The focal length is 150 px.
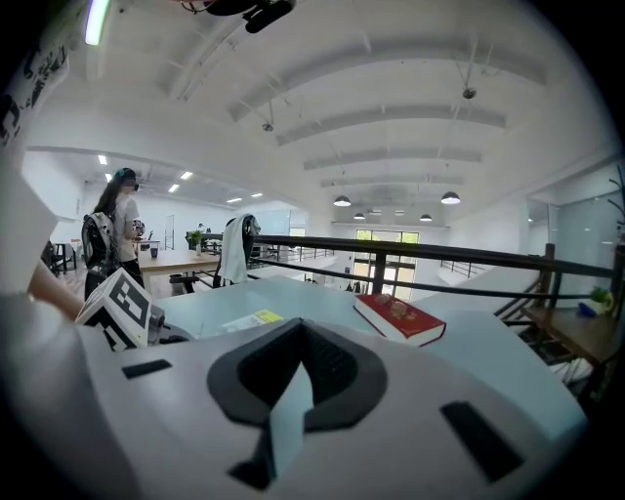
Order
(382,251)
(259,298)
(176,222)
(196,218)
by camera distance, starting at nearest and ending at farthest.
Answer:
(259,298) < (382,251) < (176,222) < (196,218)

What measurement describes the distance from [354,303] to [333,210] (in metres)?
6.40

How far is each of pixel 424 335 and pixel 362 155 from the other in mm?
4792

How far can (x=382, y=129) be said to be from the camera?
8.852 ft

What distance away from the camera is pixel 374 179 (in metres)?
4.70

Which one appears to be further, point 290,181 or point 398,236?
point 398,236

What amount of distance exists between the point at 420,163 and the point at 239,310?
5404 mm

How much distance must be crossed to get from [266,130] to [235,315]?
2.79m

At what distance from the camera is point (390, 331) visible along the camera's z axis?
0.33 meters

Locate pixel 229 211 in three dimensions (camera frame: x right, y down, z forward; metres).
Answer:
(-3.493, -1.646, 6.031)

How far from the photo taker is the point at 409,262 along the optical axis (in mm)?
5903

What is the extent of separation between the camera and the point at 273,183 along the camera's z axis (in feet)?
12.65

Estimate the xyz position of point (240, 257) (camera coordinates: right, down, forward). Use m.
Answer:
(-0.428, 0.058, 0.898)

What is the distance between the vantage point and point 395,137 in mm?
2853

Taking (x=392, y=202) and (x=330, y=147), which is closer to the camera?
(x=330, y=147)

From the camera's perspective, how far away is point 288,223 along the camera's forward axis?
18.280ft

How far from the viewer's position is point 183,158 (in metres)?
1.98

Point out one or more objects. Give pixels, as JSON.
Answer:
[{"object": "person", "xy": [118, 230]}]
